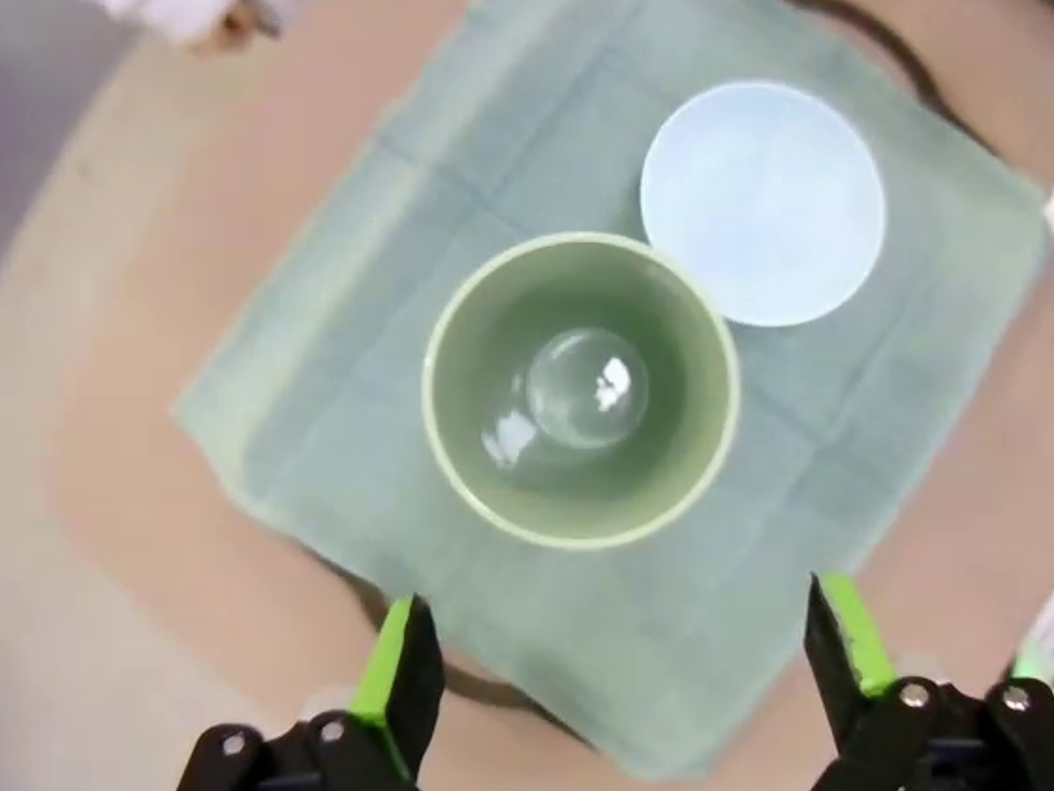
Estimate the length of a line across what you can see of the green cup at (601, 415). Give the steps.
Real span ≈ 8.7 cm
Edge pixels: (466, 280), (690, 504)
Span in pixels = √((690 − 466)² + (504 − 280)²) = 317 px
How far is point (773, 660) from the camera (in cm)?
32.2
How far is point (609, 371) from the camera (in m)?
0.330
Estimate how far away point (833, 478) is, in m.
0.331
